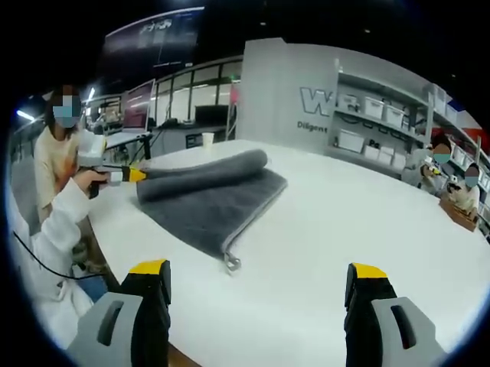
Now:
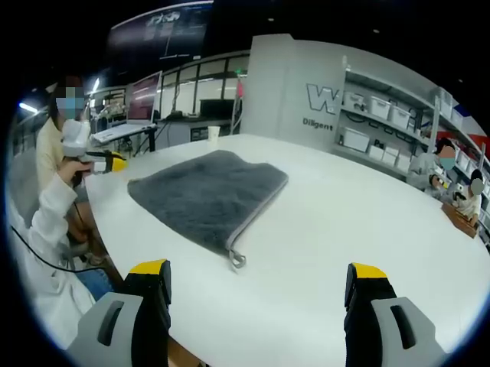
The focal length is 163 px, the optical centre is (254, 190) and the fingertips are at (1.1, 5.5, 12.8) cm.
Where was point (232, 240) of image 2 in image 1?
[227, 244]
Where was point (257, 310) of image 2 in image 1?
[253, 312]
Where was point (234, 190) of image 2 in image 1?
[232, 195]
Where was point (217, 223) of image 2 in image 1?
[214, 227]
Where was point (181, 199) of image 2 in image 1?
[179, 205]
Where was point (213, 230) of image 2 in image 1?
[209, 234]
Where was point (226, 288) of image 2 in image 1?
[222, 290]
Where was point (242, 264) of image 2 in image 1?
[237, 267]
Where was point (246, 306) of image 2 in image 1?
[241, 307]
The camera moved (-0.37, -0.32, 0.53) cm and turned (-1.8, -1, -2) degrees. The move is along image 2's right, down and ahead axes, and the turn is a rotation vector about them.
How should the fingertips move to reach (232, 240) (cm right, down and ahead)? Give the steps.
Match in image 1: (227, 244)
Lens distortion: small
Without the rotation = (227, 244) rotated by (1.8, 1, 2) degrees = (228, 237)
Shift in x = 228 - 232 = -4 px, too small to triangulate
Estimated depth ≈ 22.9 cm
Right of the camera ≈ -3.3 cm
Down from the camera ≈ 7.4 cm
Offset = (right, down, depth) - fingertips = (-3.3, 7.4, 22.9) - (1.1, 5.5, 12.8) = (-4.4, 1.9, 10.1) cm
Between the fingers? no
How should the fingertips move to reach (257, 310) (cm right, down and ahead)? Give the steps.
Match in image 1: (253, 312)
Lens distortion: too large to triangulate
Estimated depth ≈ 15.2 cm
Right of the camera ≈ 0.4 cm
Down from the camera ≈ 14.2 cm
Offset = (right, down, depth) - fingertips = (0.4, 14.2, 15.2) - (1.1, 5.5, 12.8) = (-0.7, 8.7, 2.4) cm
Between the fingers? no
